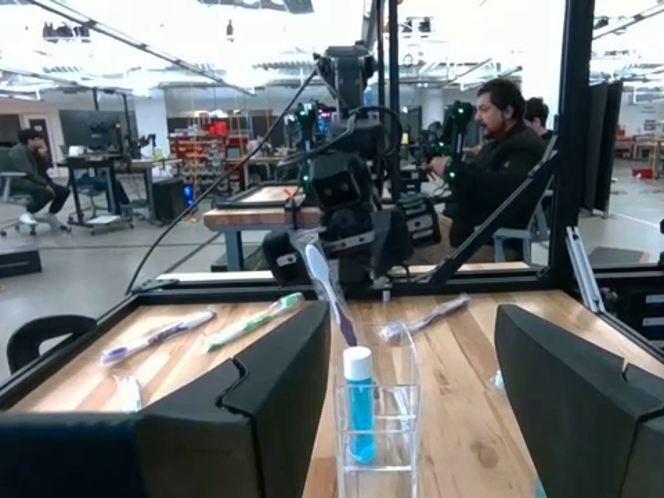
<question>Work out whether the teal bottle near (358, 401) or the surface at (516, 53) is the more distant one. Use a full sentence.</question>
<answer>Between the teal bottle near (358, 401) and the surface at (516, 53), the one lying at greater depth is the surface at (516, 53).</answer>
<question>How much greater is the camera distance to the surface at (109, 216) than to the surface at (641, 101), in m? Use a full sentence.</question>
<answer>The additional distance from the camera to the surface at (109, 216), beyond the surface at (641, 101), is 1.03 m.</answer>
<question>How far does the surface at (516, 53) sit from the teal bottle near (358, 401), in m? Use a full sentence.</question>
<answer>From the teal bottle near (358, 401) to the surface at (516, 53) it is 4.98 m.</answer>
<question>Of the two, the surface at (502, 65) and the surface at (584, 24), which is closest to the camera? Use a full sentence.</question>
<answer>When the surface at (502, 65) and the surface at (584, 24) are compared by distance to the camera, the closer is the surface at (584, 24).</answer>
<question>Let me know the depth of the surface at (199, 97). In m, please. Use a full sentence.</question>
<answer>The surface at (199, 97) appears at a camera distance of 5.20 m.</answer>
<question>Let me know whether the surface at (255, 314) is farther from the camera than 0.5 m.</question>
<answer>yes</answer>
